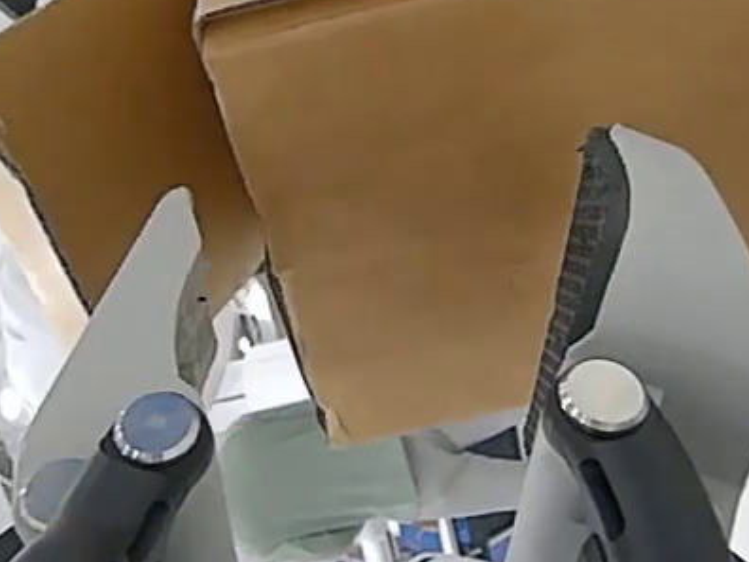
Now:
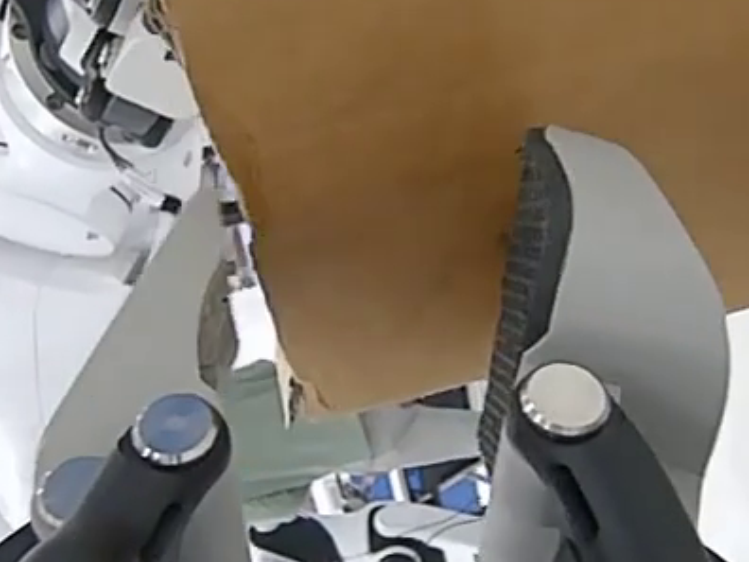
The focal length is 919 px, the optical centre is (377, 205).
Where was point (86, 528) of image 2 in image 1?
on the gripper
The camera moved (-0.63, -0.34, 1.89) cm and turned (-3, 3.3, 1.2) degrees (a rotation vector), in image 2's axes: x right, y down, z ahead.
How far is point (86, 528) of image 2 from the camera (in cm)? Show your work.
Match in image 1: it moves with the camera, so can't triangulate
Depth by eye ≈ 8.1 cm
